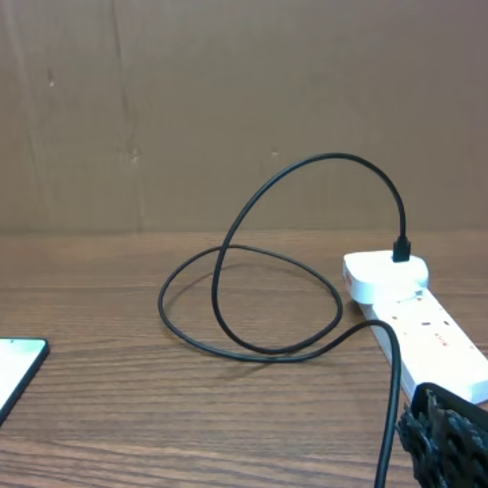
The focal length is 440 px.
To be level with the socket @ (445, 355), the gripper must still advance 19.5 cm.
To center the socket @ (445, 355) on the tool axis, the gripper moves 18.6 cm right and 14.5 cm down.
